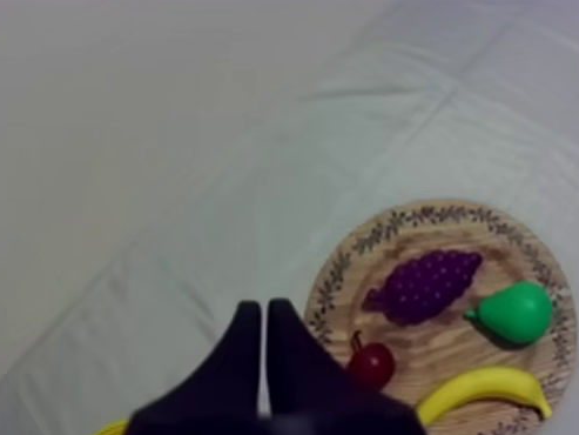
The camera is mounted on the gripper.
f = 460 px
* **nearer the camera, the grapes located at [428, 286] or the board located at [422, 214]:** the grapes
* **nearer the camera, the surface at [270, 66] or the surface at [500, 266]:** the surface at [500, 266]
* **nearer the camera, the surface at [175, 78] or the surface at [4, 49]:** the surface at [4, 49]
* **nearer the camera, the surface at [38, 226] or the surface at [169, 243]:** the surface at [38, 226]
